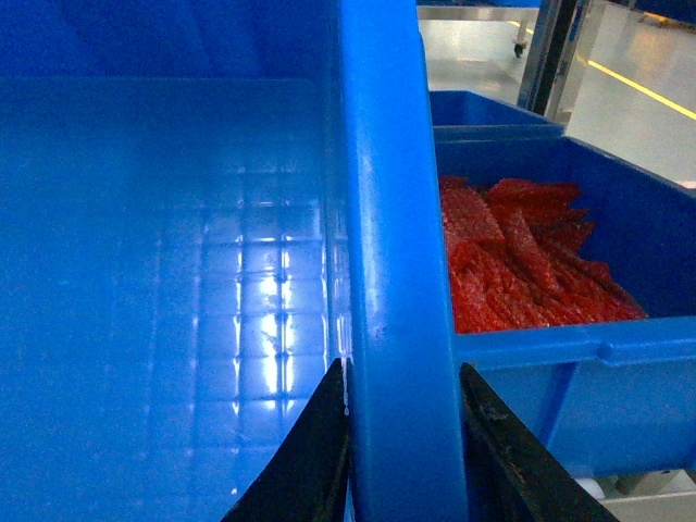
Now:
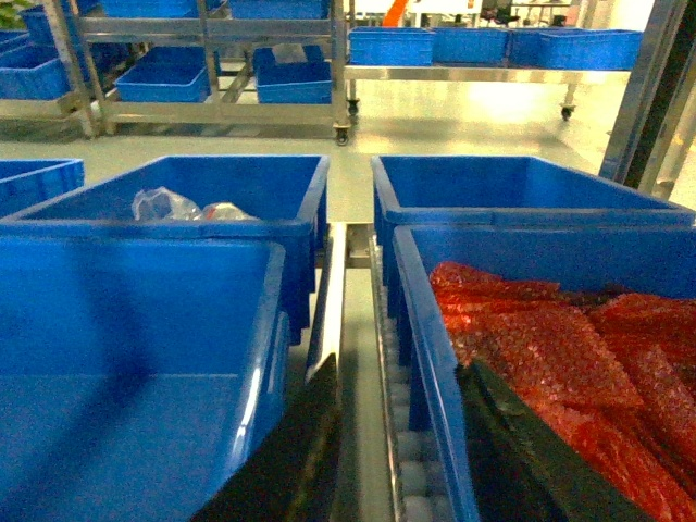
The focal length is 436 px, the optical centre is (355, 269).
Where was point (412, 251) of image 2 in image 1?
hidden
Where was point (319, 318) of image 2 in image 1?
hidden
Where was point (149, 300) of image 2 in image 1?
hidden
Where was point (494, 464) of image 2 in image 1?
on the gripper
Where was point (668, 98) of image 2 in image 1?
[563, 41]
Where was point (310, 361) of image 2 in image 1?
hidden
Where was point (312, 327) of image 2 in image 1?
hidden
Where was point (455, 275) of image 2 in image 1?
hidden
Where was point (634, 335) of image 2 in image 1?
[510, 206]
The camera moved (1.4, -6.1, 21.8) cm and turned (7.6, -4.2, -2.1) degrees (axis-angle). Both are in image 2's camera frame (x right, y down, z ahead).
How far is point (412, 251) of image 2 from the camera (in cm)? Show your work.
In image 1: hidden, so can't triangulate
Depth ≈ 40.2 cm
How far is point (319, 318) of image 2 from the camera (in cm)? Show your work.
In image 1: hidden, so can't triangulate
Depth ≈ 58.8 cm
